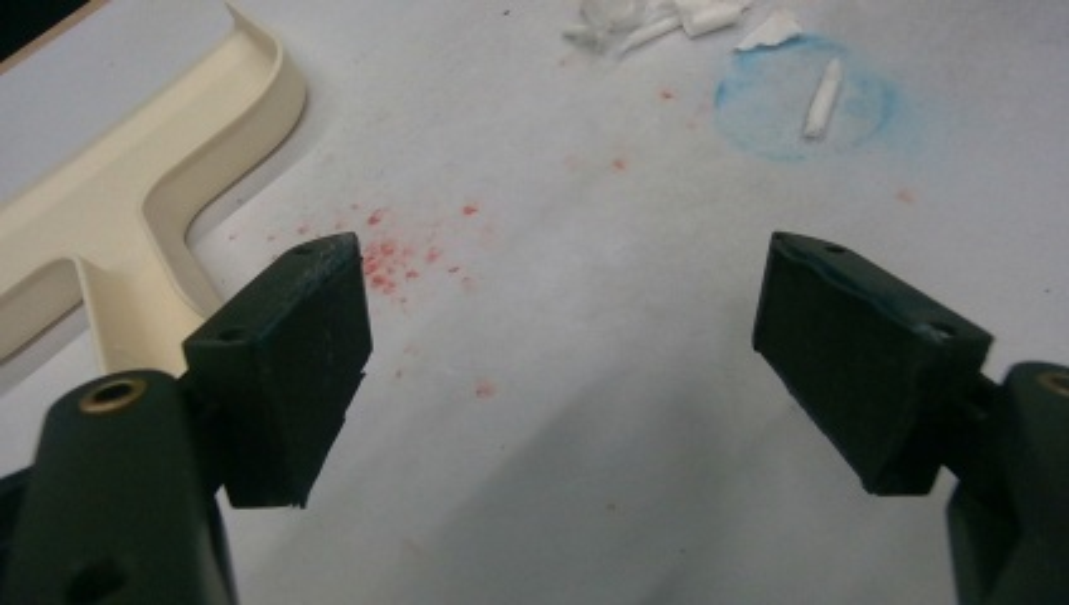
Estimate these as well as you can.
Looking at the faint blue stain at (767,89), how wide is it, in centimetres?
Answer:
4.4 cm
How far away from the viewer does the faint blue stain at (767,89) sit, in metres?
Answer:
0.156 m
